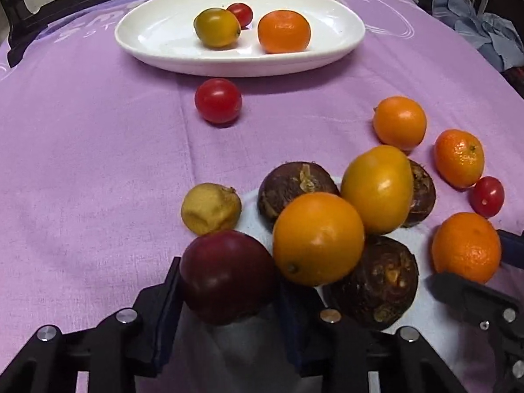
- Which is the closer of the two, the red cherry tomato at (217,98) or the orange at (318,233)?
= orange
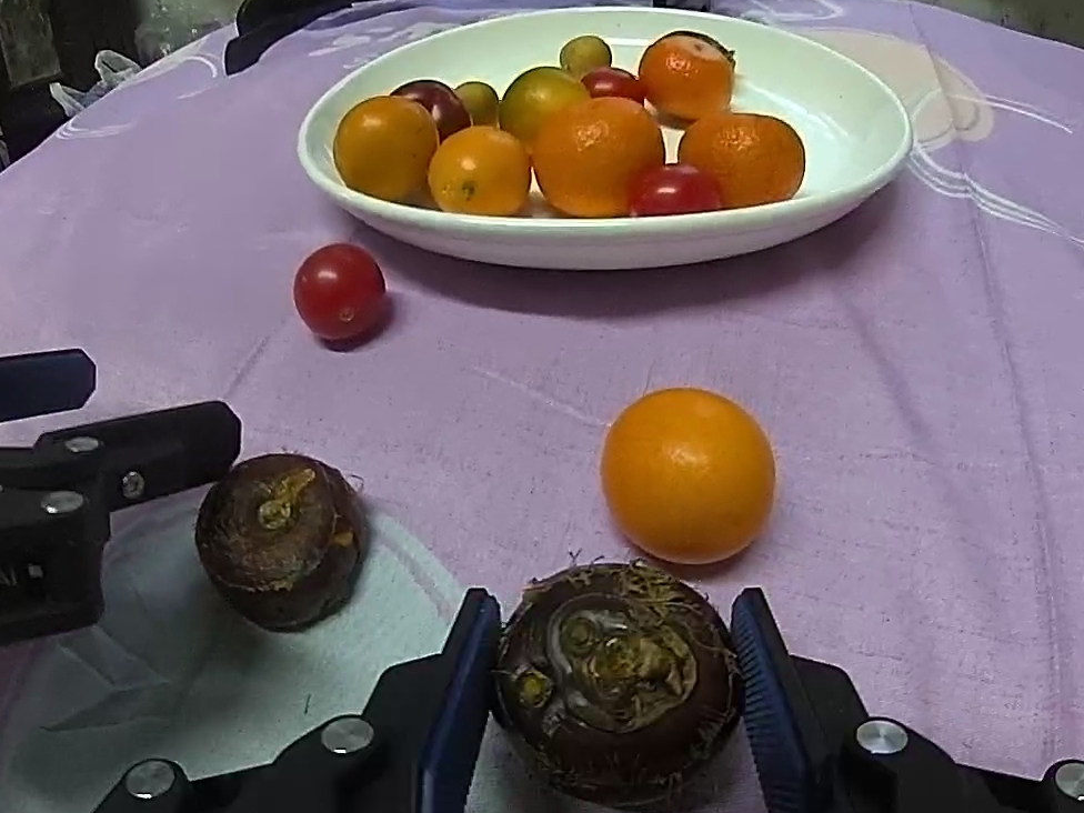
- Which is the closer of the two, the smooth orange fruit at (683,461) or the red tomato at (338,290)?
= smooth orange fruit
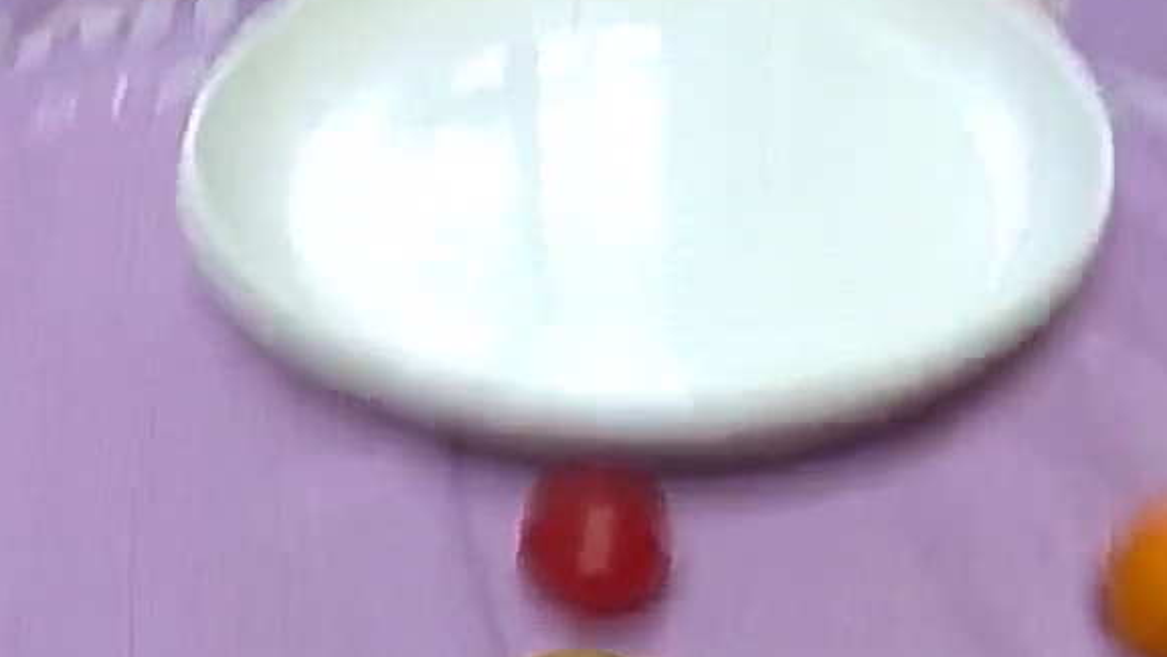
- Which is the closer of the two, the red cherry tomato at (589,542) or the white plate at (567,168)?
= red cherry tomato
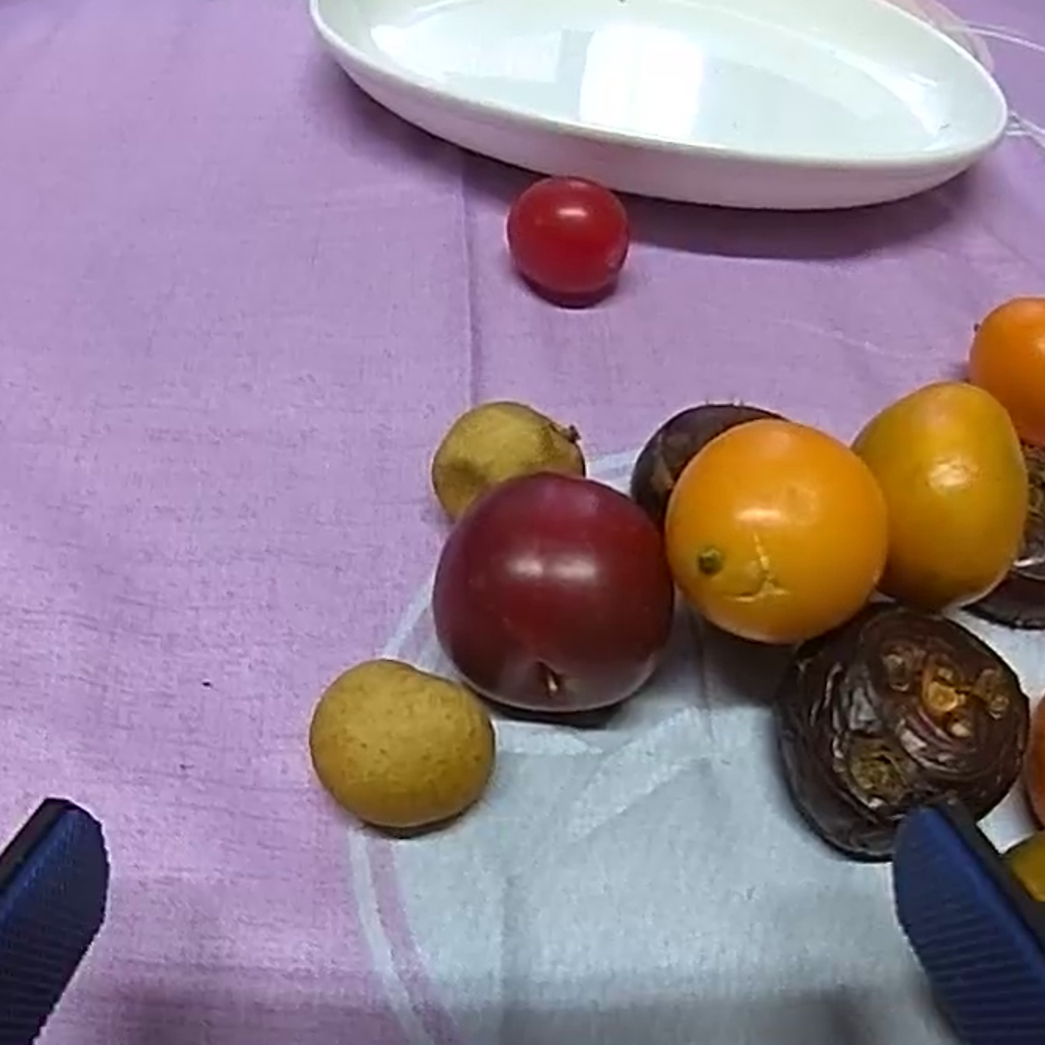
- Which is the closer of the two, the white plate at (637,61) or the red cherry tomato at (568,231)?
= red cherry tomato
